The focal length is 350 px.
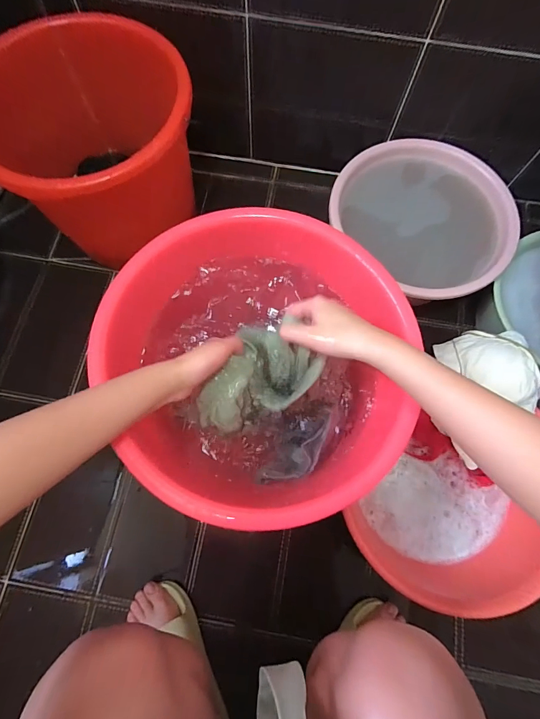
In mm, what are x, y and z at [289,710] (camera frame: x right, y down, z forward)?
(13, 235, 232)

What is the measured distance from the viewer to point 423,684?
0.238 meters

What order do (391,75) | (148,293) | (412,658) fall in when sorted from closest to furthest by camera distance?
(412,658) → (148,293) → (391,75)

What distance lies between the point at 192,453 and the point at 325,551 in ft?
1.509

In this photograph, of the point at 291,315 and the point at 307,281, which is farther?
the point at 307,281

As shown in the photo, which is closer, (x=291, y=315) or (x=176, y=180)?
(x=291, y=315)

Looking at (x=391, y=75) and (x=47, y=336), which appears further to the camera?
(x=47, y=336)

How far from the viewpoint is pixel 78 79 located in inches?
22.19

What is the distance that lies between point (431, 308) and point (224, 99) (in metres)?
0.641

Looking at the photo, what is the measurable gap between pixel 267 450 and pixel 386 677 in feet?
0.871

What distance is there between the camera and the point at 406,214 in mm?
711

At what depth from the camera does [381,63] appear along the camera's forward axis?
2.118 feet

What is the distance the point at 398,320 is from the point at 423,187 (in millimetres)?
464

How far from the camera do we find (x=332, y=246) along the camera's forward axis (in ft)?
1.460

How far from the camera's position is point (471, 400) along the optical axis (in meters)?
0.282

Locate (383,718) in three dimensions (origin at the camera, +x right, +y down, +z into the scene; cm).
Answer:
(7.6, 24.2, 23.4)

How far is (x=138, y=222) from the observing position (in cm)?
74.5

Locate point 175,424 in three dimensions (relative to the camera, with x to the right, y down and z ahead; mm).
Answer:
(-122, 84, 449)

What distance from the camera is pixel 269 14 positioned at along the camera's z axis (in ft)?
1.930

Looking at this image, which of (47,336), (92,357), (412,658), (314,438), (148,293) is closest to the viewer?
(412,658)

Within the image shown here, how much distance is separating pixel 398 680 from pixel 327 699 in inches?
2.43

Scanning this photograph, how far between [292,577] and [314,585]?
0.158ft

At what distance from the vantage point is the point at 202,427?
1.423 feet
